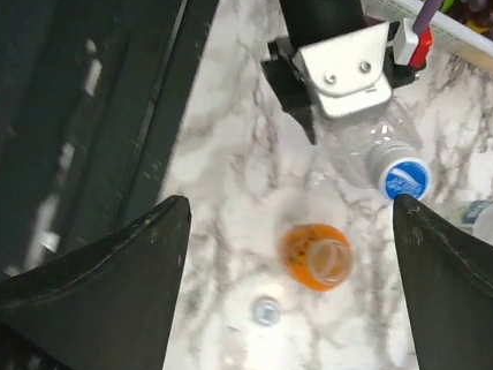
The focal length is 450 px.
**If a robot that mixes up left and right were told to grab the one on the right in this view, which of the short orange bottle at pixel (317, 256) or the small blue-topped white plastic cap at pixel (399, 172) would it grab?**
The short orange bottle.

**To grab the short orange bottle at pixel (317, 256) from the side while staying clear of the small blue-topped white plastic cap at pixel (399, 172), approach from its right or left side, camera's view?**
Left.

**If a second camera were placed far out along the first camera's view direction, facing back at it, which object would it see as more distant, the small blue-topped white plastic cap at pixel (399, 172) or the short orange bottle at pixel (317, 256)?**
The small blue-topped white plastic cap.

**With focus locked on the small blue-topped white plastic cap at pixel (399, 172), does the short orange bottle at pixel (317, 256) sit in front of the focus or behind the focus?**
Behind the focus.

